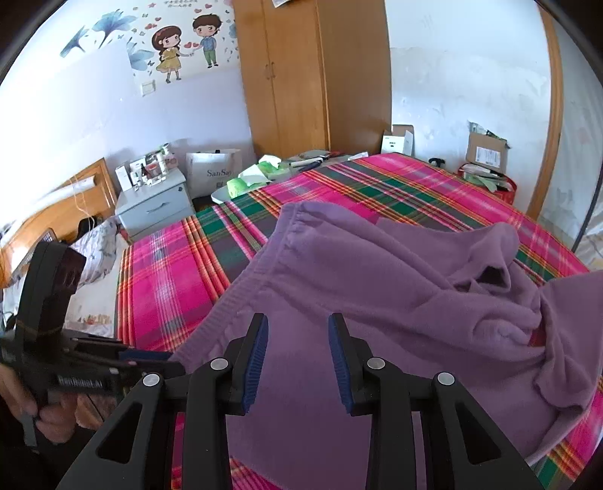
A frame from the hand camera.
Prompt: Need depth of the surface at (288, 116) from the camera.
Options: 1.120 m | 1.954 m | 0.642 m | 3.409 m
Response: 1.120 m

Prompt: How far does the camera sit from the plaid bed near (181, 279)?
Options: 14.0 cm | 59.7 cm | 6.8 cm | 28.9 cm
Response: 28.9 cm

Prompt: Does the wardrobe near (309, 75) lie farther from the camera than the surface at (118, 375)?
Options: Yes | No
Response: Yes

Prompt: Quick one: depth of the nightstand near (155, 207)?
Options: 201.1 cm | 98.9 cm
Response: 98.9 cm

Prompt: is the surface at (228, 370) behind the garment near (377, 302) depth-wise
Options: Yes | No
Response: No

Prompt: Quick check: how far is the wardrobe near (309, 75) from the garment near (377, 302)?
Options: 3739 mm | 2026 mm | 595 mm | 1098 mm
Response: 1098 mm

